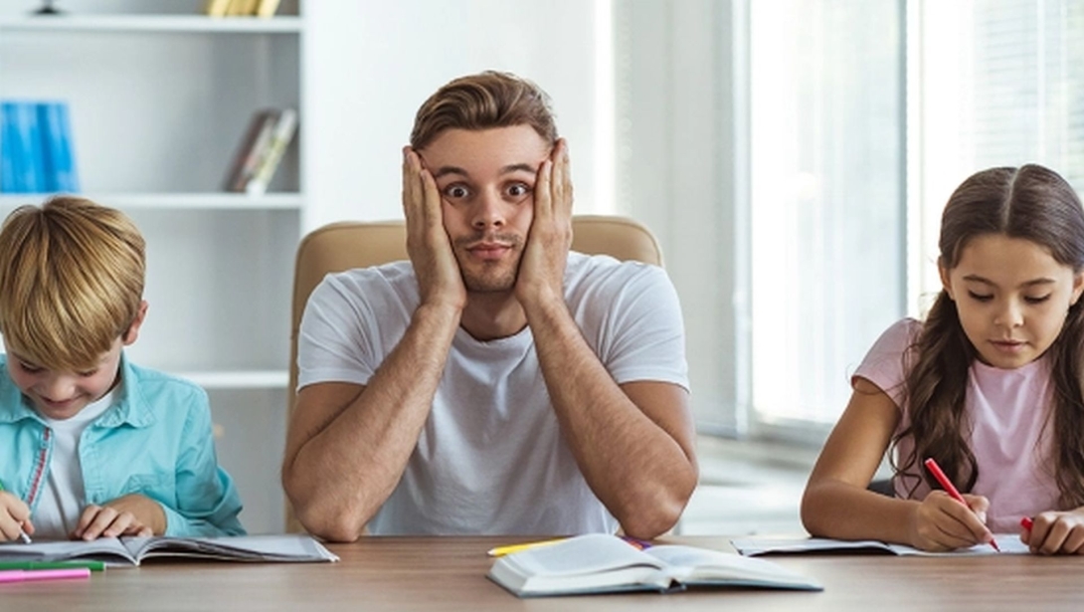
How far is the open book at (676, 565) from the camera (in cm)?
178.5
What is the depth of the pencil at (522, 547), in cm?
195.5
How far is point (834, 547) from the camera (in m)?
1.985
